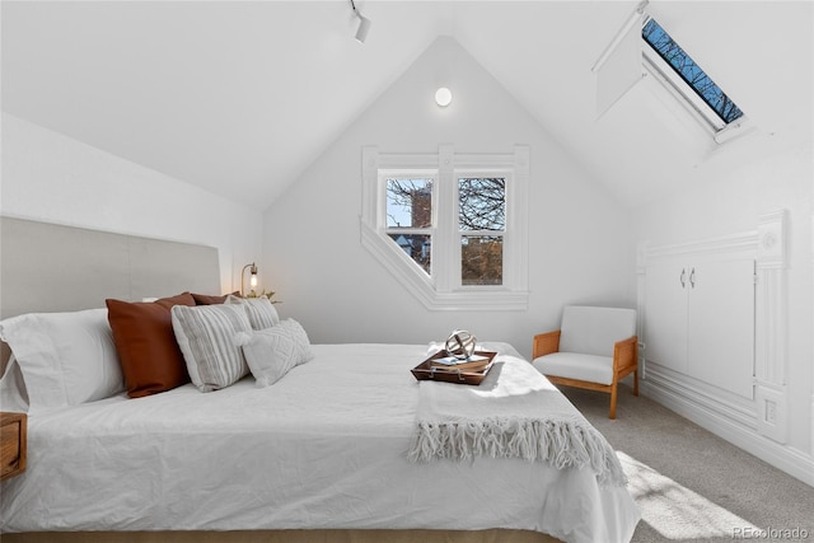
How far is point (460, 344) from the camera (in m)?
2.33
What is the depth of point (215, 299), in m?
2.38
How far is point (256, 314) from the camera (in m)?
2.48
